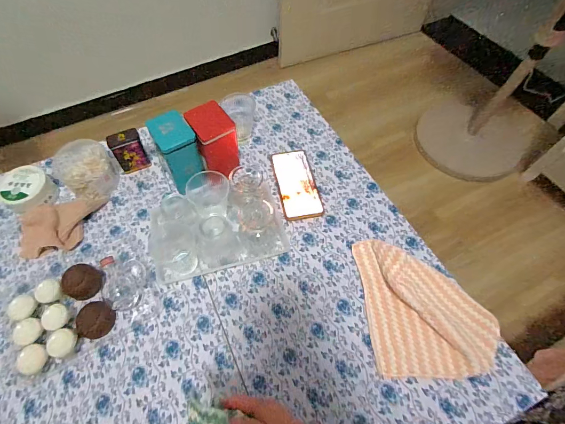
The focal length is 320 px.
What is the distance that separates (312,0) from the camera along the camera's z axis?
1630 millimetres

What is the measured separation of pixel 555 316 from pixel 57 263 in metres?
1.562

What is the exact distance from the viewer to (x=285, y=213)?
0.630 meters

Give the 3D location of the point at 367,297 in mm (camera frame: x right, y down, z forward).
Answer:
(141, 144, 559)

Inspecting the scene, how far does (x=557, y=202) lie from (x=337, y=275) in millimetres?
1331

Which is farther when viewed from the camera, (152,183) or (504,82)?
(504,82)

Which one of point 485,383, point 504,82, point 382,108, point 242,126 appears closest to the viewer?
point 485,383

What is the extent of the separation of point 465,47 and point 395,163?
556mm

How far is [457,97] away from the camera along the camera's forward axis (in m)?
1.535

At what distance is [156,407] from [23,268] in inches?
13.96

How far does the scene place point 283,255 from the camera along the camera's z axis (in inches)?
23.13

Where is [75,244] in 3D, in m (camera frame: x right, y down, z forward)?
(-0.392, 0.061, 0.565)

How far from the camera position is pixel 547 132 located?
1.384m

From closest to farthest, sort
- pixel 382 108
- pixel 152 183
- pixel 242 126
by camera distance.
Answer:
pixel 152 183 → pixel 242 126 → pixel 382 108

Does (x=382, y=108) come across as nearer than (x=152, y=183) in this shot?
No

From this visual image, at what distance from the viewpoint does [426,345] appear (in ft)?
1.722

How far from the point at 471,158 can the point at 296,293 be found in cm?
134.0

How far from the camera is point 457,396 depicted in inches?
19.56

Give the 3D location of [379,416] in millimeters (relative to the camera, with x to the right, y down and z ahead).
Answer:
(136, 293, 475)

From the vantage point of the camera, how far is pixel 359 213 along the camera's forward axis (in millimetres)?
646

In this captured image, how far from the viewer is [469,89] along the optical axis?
147.4 centimetres

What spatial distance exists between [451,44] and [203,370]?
1.718 meters

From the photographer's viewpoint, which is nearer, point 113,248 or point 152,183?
point 113,248
